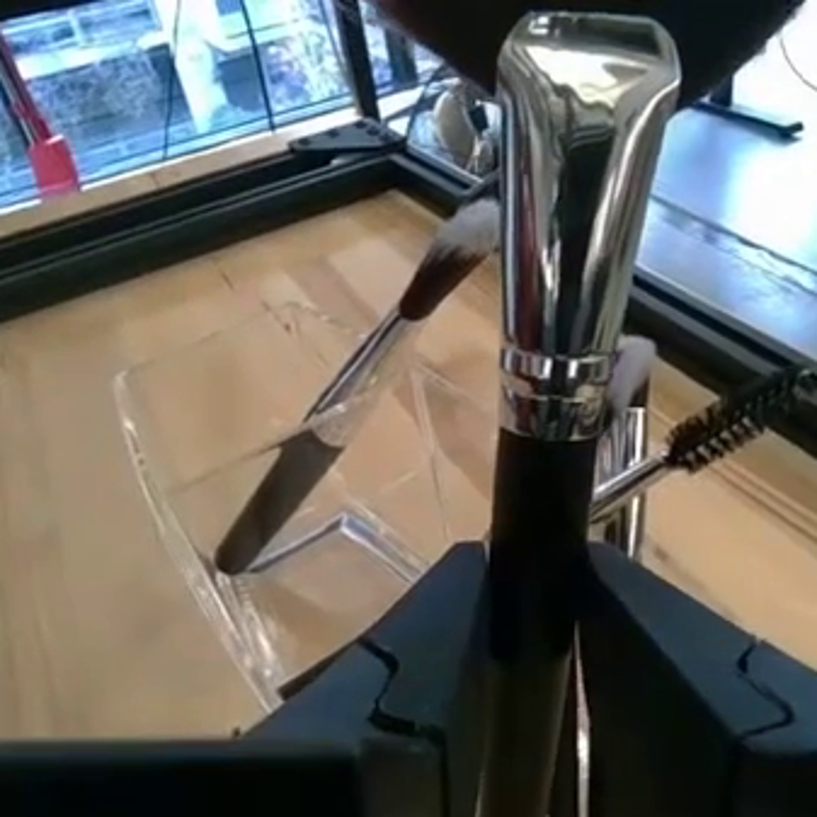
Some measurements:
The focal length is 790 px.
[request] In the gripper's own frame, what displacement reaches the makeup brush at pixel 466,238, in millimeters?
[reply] It's 11 mm to the left, 37 mm up and 68 mm forward in the gripper's frame.
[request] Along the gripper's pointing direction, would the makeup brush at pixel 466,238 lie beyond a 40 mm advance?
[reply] yep
